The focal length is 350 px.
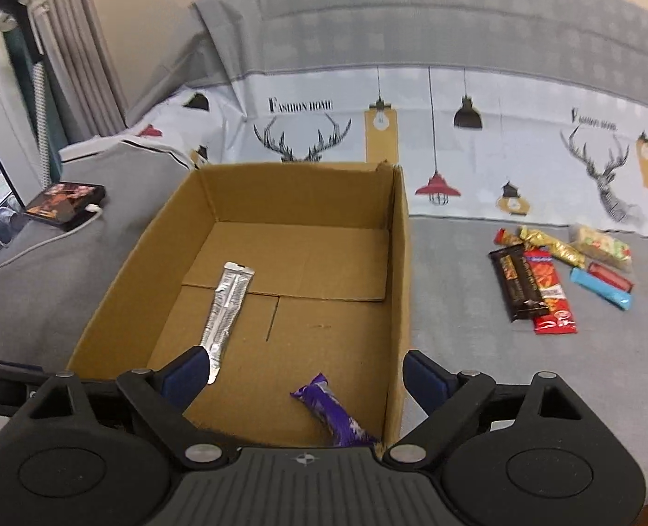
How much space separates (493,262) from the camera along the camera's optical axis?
1.468 feet

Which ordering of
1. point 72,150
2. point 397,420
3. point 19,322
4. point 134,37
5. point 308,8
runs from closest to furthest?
point 397,420
point 19,322
point 72,150
point 308,8
point 134,37

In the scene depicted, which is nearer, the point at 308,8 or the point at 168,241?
the point at 168,241

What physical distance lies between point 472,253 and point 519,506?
0.472m

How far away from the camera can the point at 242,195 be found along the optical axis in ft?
1.580

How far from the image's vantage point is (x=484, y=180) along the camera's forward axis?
0.559 meters

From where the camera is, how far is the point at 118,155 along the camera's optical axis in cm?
44.7

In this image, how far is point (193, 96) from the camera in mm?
626

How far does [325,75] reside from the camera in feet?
1.951

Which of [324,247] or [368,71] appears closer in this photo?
[324,247]

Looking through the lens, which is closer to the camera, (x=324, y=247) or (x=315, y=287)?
(x=315, y=287)

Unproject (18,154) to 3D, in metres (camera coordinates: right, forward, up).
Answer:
(-0.953, 0.734, 0.354)

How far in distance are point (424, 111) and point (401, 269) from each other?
414 millimetres

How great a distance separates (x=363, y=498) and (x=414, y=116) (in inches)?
25.28

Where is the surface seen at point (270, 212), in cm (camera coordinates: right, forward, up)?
(-7.7, 49.7, 7.3)

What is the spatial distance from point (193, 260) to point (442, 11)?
2.036 ft

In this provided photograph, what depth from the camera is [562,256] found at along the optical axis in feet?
1.418

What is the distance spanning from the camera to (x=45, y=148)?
0.581m

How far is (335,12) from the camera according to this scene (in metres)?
0.537

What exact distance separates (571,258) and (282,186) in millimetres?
440

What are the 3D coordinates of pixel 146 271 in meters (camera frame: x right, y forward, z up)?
(-0.201, 0.359, -0.009)

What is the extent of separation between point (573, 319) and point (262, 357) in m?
0.393

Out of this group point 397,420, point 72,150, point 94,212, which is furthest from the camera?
point 72,150
